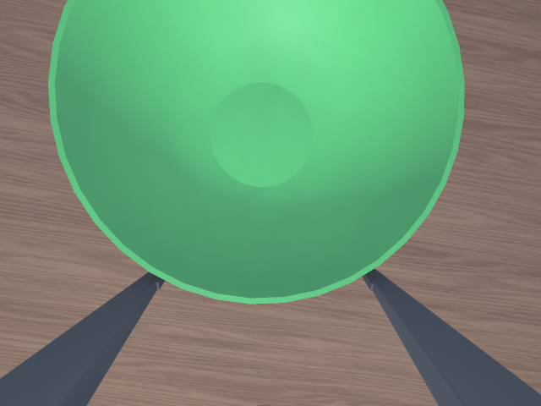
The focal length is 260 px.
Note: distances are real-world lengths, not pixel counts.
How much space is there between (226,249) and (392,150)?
126 millimetres

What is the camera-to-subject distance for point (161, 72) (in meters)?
0.171

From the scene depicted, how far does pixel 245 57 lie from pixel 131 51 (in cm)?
7.7

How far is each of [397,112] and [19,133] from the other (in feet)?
0.903

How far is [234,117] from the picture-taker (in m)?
0.198

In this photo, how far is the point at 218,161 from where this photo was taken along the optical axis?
0.652ft

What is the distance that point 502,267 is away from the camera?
0.711 ft

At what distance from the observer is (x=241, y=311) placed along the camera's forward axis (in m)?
0.209

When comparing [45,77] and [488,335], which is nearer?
[45,77]

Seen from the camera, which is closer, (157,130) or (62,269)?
(157,130)

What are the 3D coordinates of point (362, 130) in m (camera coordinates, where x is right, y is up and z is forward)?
(0.066, 0.052, 0.184)

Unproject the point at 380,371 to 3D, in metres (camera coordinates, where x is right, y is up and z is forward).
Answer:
(0.094, -0.143, 0.217)

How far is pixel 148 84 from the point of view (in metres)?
0.168

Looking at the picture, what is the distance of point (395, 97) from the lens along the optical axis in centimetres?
16.3

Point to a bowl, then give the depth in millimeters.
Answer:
(257,134), 199 millimeters

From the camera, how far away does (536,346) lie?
22.1cm

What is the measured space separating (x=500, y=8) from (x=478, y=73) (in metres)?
0.054

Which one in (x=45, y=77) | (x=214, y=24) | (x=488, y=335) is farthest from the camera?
(x=488, y=335)
